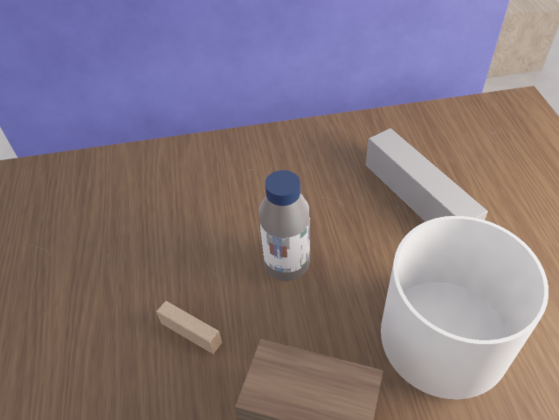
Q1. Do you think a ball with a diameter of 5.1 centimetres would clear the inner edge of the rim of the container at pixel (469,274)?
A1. Yes.

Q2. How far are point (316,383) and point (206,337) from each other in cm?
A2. 11.8 centimetres.

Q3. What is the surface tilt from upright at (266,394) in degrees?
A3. 90 deg.

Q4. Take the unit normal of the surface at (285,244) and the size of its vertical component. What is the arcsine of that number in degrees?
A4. 0 deg.

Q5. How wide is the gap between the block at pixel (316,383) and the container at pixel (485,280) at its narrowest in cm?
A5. 3.3 centimetres.

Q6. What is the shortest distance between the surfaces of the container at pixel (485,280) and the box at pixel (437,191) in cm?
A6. 4.1 centimetres.

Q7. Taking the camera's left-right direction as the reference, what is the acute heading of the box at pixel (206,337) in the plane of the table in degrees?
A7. 33 deg.

